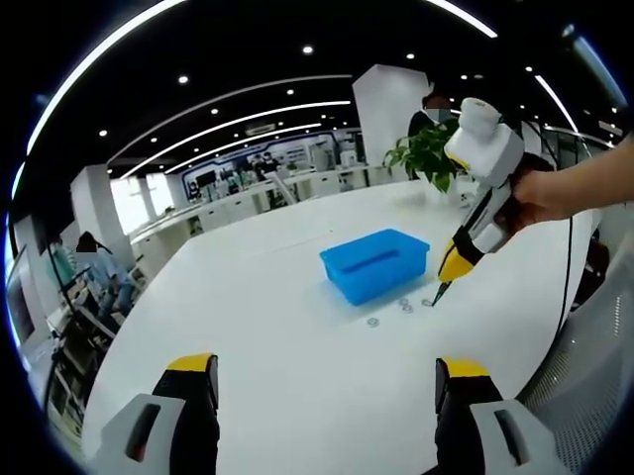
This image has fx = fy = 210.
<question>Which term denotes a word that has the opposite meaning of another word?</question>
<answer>An antonym</answer>
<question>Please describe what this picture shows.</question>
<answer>A wide-angle view of a bright table in a large indoor space shows a hand holding a white and yellow device with a pointed tip near small objects and a blue container, with a plant and people in the background.</answer>
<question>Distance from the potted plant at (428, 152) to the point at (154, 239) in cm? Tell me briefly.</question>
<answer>Close to 332.5 cm.</answer>
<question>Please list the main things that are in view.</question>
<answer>White table, blue container, small objects, handheld device, hand, plant, people, ceiling lights</answer>
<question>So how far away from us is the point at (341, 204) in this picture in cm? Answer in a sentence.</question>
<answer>Its depth is about 91.9 cm.</answer>
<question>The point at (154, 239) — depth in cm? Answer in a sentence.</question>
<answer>The depth is 225.6 cm.</answer>
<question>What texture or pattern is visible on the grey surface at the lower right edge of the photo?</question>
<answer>The grey surface has a pattern of small dots or perforations.</answer>
